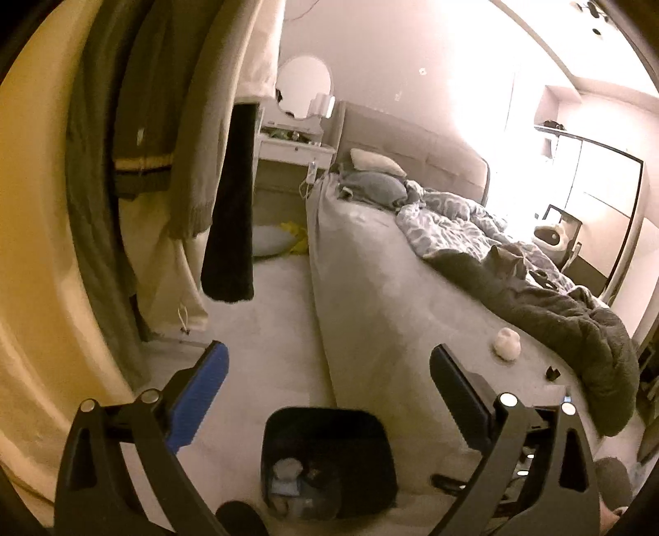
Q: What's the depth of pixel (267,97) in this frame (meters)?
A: 0.41 meters
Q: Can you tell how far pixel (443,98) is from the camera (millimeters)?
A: 1668 millimeters
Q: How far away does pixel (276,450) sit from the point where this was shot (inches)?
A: 19 inches
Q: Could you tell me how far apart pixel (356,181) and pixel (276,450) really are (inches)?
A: 51 inches
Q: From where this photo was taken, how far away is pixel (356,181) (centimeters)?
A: 134 centimeters
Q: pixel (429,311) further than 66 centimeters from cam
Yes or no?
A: no
